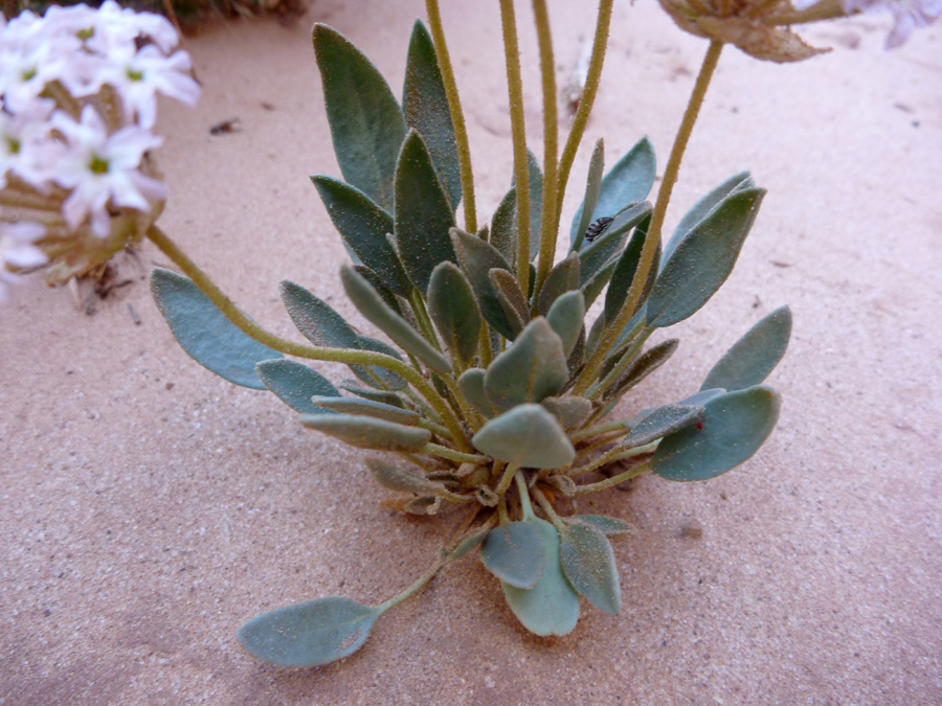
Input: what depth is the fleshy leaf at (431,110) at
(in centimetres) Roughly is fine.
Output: Around 14 centimetres
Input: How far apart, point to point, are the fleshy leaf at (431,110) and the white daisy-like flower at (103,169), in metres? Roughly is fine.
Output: Around 0.06 metres
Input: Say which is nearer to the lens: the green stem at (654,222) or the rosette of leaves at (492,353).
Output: The green stem
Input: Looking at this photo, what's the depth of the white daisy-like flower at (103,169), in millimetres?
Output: Around 90 millimetres
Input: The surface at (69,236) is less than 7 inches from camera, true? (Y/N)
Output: Y
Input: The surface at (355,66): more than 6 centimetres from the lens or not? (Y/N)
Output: Y
